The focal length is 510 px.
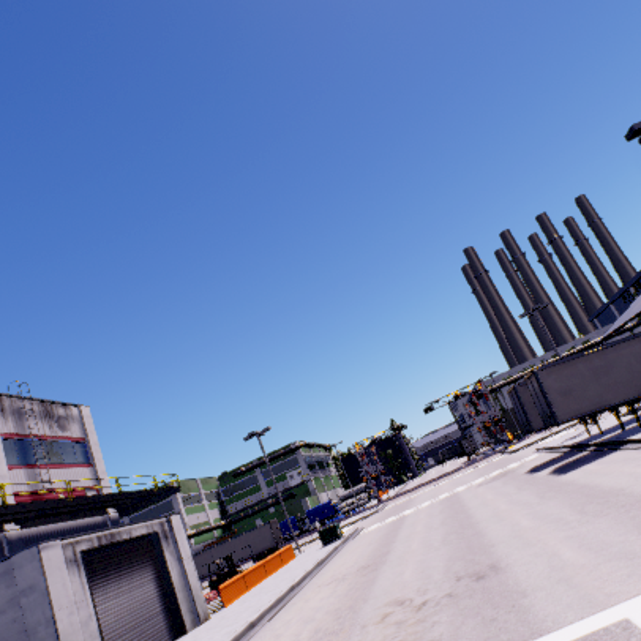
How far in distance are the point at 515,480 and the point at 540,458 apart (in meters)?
7.03

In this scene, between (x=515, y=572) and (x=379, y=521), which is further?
(x=379, y=521)

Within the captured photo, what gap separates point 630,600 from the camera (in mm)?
6272

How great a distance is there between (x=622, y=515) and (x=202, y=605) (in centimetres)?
1920

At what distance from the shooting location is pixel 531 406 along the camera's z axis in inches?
1080

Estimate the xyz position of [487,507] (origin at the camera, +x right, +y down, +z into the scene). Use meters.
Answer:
(7.08, 7.93, 20.50)

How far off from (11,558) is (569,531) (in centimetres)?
1626

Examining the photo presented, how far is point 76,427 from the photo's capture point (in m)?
34.2

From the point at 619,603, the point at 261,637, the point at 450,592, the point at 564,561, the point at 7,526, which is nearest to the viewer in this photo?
the point at 619,603

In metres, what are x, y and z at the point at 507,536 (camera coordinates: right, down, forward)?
(5.23, 6.01, 13.43)

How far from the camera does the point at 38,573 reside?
15850 mm

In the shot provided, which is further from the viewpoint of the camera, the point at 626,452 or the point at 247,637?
the point at 626,452

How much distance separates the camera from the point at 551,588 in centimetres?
803

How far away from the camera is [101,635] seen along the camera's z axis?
55.5 feet

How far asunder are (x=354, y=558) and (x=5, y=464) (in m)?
18.5

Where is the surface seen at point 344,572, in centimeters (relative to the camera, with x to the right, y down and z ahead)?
(108, 1044, 2043)

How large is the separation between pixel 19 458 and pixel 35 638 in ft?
51.2

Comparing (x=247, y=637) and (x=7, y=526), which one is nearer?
(x=247, y=637)

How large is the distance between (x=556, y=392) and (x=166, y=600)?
19483 mm

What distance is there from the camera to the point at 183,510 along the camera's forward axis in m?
76.2

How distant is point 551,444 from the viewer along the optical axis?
3497 cm

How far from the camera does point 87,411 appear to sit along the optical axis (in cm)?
3571

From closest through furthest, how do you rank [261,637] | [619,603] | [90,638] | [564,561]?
[619,603] → [564,561] → [261,637] → [90,638]
